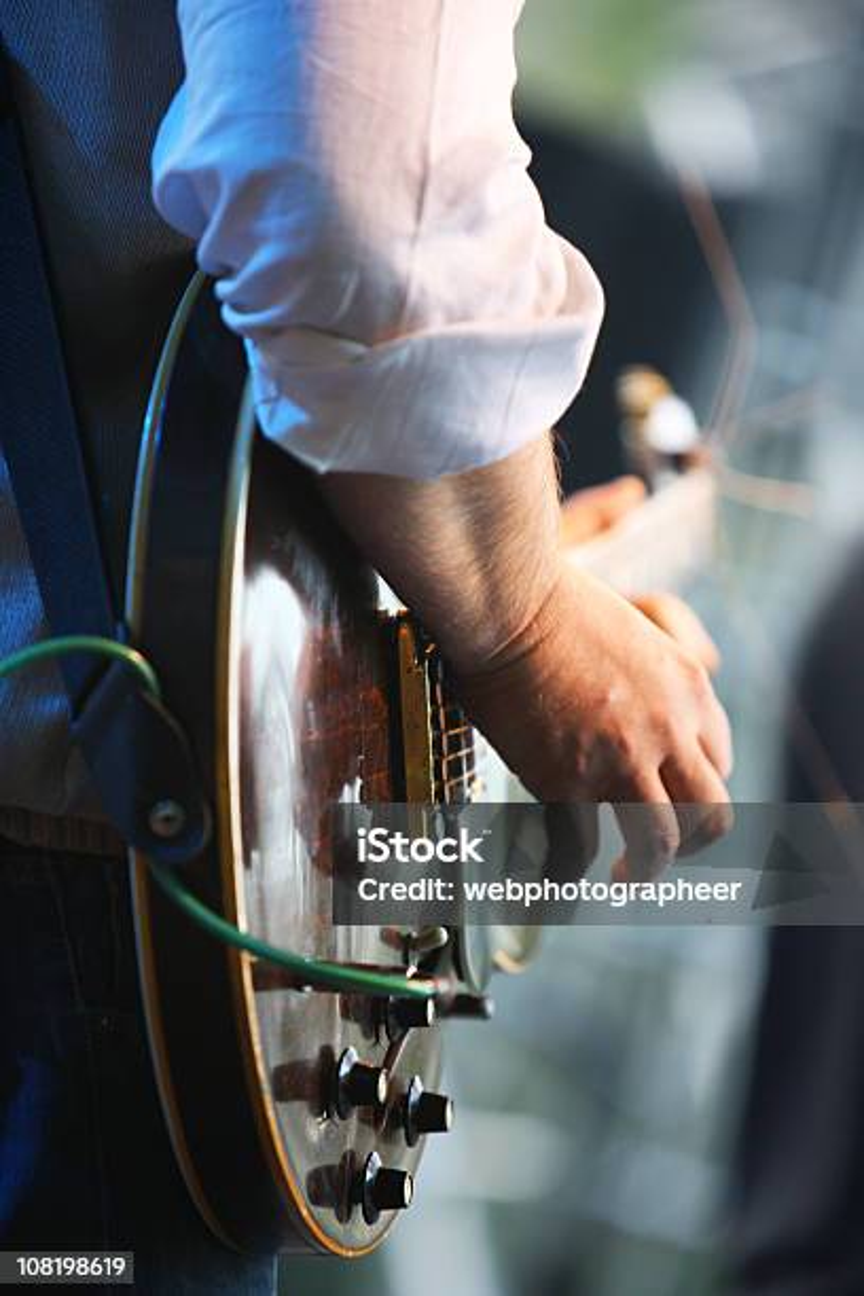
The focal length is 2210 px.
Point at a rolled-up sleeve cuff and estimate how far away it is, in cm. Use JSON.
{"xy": [428, 388], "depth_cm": 85.4}
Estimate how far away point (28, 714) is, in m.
0.926
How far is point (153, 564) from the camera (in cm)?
89.6
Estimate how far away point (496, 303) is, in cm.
85.9
